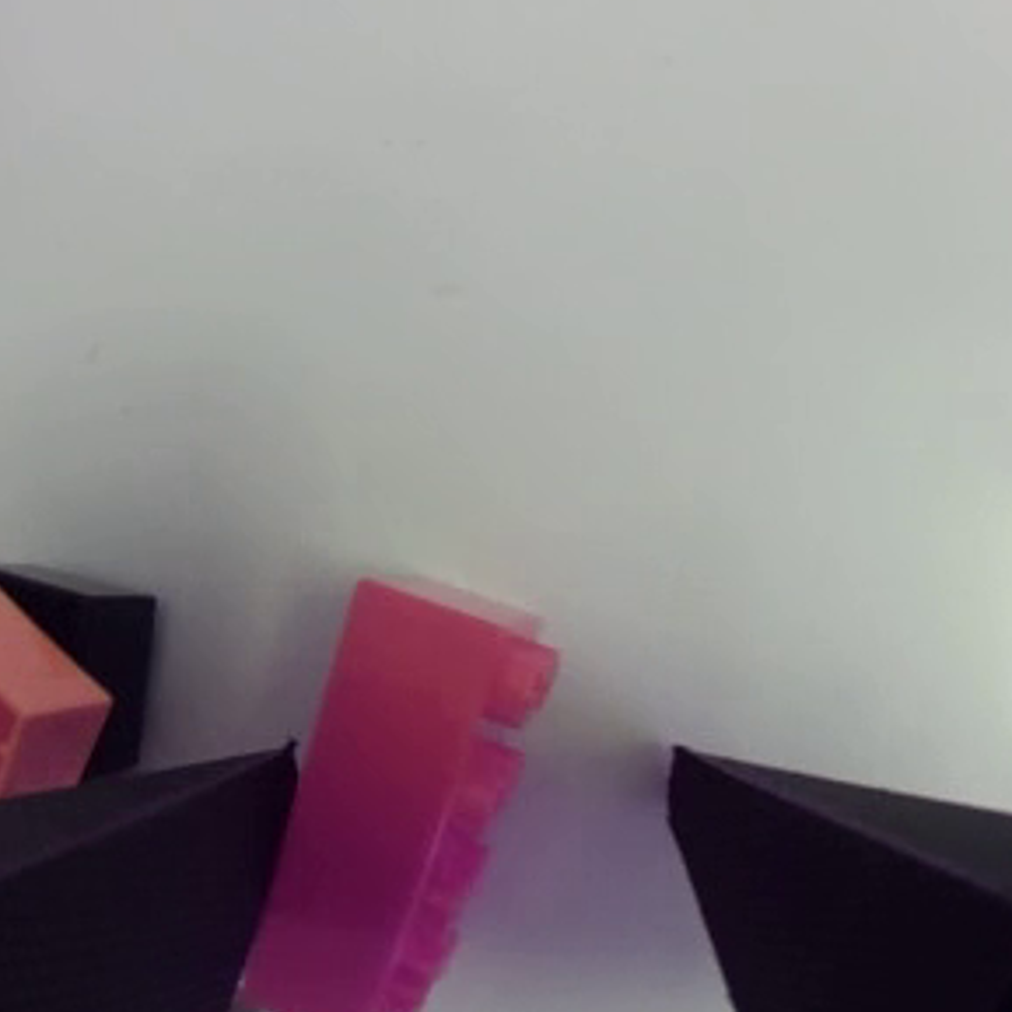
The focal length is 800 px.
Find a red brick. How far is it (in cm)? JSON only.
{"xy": [404, 814], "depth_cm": 9.5}
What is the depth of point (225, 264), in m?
0.13
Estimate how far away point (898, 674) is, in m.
0.11
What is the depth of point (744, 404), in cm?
11.5
